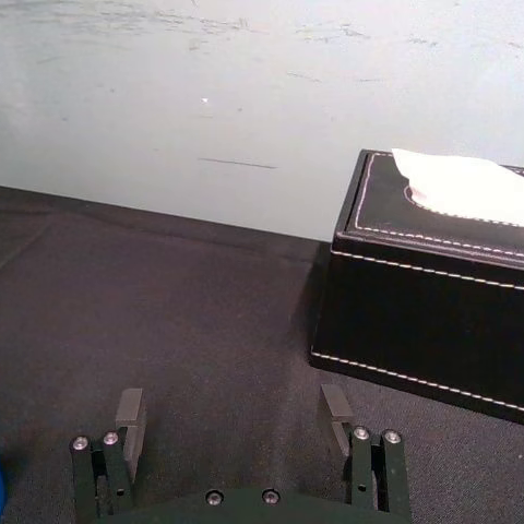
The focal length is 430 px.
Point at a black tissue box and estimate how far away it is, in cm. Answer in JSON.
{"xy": [433, 310], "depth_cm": 21.1}
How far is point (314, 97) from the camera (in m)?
0.554
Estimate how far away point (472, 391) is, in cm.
22.9
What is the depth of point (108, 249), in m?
0.377
